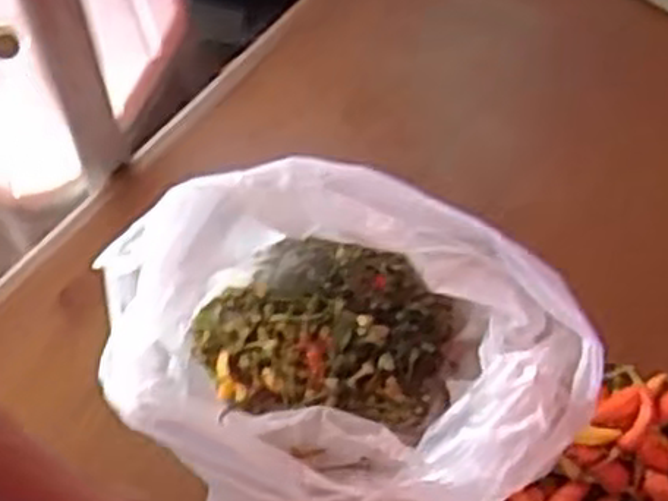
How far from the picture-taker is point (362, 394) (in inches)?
25.64

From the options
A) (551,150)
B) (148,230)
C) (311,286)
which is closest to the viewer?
(148,230)

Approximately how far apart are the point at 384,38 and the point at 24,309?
1.108ft

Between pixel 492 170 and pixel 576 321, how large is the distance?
0.681 feet

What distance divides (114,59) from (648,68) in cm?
43.0

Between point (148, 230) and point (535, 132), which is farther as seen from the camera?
point (535, 132)

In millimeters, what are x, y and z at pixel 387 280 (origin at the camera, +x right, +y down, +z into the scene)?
(34, 19, 666)

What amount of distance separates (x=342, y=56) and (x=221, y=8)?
1.031ft

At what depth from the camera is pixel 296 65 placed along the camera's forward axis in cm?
78.3

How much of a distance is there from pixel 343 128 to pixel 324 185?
19.7cm

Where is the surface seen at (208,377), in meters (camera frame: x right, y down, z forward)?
(-0.081, 0.082, 0.650)

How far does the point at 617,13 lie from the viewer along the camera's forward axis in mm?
784

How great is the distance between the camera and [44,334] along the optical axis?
2.172 feet

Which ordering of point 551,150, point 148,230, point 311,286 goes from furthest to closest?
point 551,150, point 311,286, point 148,230

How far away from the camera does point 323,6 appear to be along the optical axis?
79.8cm

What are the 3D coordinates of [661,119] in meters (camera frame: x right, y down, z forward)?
(0.226, -0.092, 0.747)

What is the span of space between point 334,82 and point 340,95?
1.3cm

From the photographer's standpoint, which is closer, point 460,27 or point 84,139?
point 84,139

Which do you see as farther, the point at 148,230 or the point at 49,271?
the point at 49,271

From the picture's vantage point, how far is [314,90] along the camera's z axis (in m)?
0.773

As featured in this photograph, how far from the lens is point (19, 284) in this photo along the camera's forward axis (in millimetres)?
686

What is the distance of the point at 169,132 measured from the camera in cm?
74.6

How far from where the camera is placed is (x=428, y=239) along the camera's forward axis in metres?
0.564
